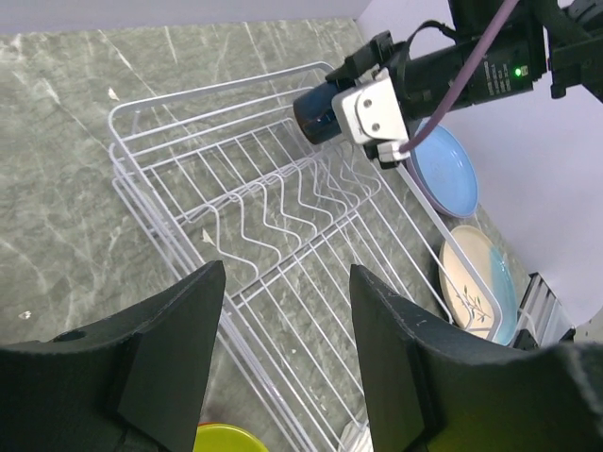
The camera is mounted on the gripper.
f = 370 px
- If I'm looking through this camera, how far away is the point at (x=479, y=255)? Use a full sentence.
- In camera coordinates, the point at (x=479, y=255) has a depth of 25.9 inches.
- If I'm looking through this camera, how far away is the point at (x=570, y=231)? Use a full sentence.
- In camera coordinates, the point at (x=570, y=231) has a depth of 29.5 inches.
- If I'm looking through this camera, how far away is the point at (x=161, y=429)? Use a full sentence.
- In camera coordinates, the point at (x=161, y=429) has a depth of 3.4 inches.
